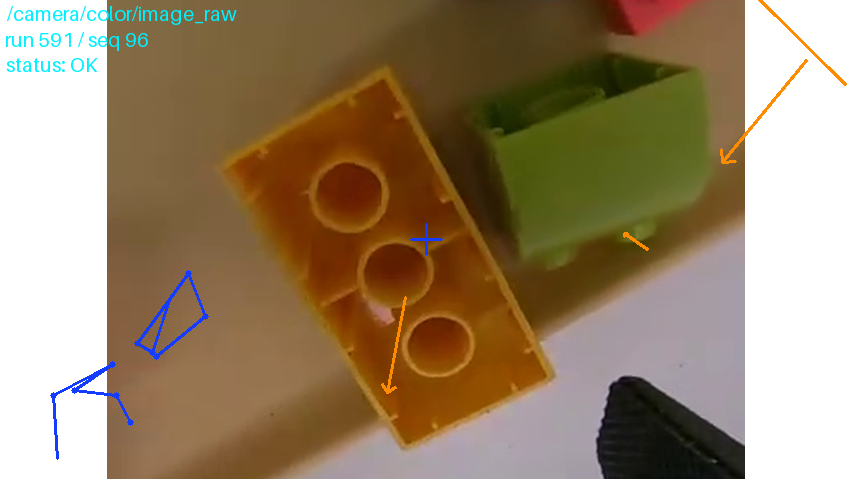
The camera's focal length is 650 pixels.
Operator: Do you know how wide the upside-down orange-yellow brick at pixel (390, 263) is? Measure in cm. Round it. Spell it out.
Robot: Three centimetres
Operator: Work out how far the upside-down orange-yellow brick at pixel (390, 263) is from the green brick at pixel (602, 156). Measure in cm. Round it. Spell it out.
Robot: Four centimetres
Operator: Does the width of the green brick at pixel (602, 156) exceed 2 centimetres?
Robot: Yes
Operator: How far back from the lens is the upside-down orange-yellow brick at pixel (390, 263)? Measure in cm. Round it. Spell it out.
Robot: Twelve centimetres
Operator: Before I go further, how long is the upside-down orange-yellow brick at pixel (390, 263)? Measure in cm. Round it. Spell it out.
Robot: Six centimetres
